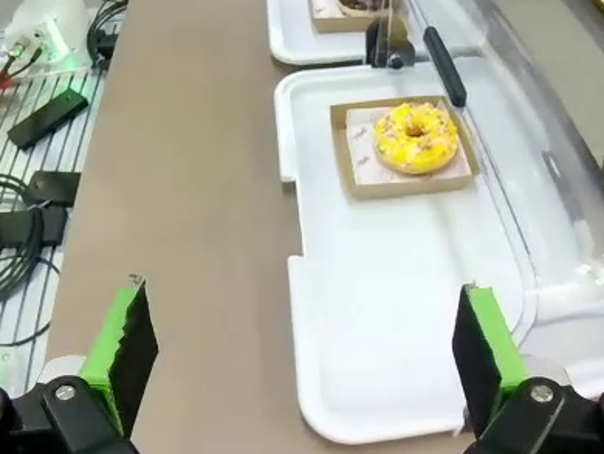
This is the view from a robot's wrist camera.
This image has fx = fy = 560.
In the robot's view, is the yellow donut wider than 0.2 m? No
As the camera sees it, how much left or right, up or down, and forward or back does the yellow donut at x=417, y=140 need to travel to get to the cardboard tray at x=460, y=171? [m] Right by 0.046 m, down by 0.033 m and back by 0.012 m
